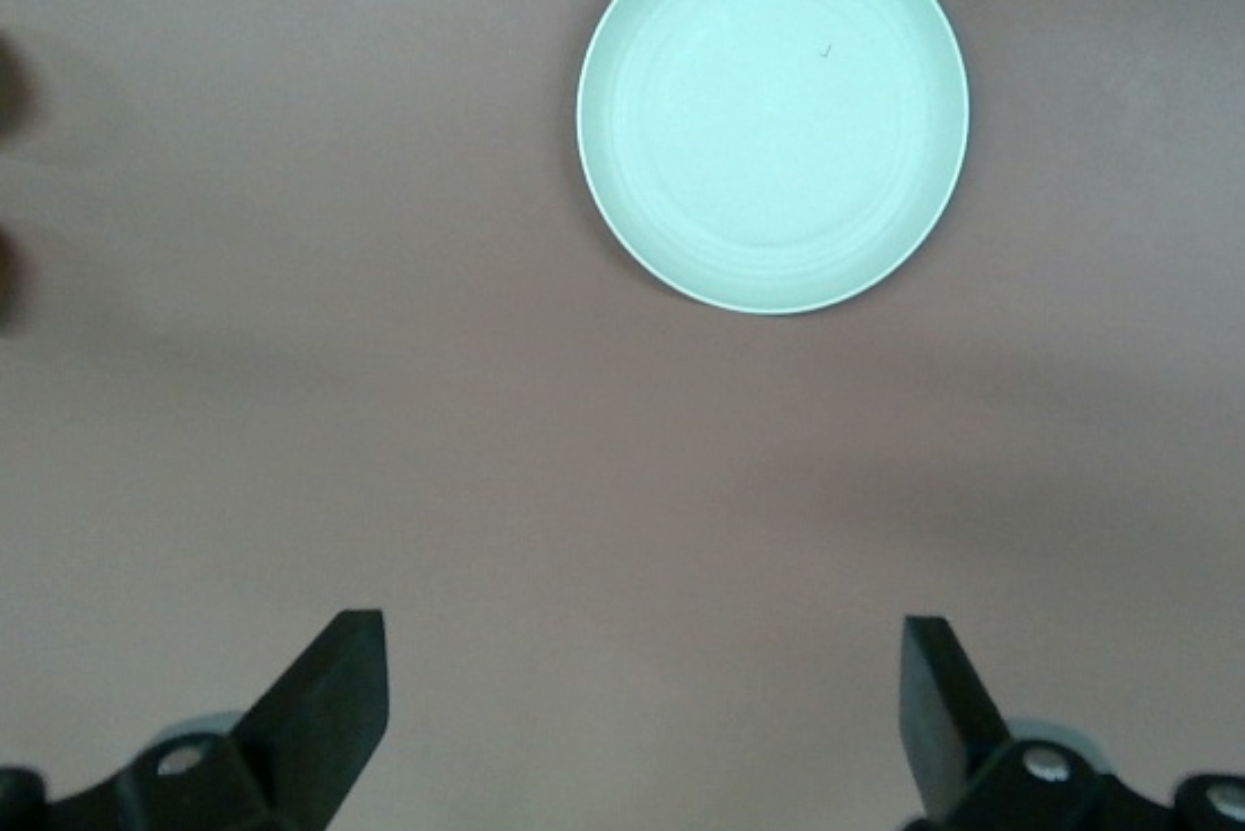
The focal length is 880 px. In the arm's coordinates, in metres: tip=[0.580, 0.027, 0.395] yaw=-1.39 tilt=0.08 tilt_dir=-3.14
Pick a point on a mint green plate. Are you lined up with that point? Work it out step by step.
Mint green plate: at (773, 87)
Where the gripper would land: (694, 295)
Gap right in the picture ~ 0.049 m
Gap up in the picture ~ 0.122 m
Picture right, in the arm's axes = (cos(yaw), sin(yaw)) = (cos(-1.39), sin(-1.39)) = (0.180, -0.984)
Picture up, in the arm's axes = (-sin(yaw), cos(yaw)) = (0.984, 0.180)
Move = gap right * picture right + gap up * picture up = 0.049 * (0.180, -0.984) + 0.122 * (0.984, 0.180) = (0.129, -0.026) m
Target = tip + move = (0.580, 0.027) + (0.129, -0.026) = (0.709, 0.001) m
Distance to move = sqrt(0.129**2 + (-0.026)**2) = 0.132 m
Lined up (within 0.02 m)? 0.132 >= 0.02, so no
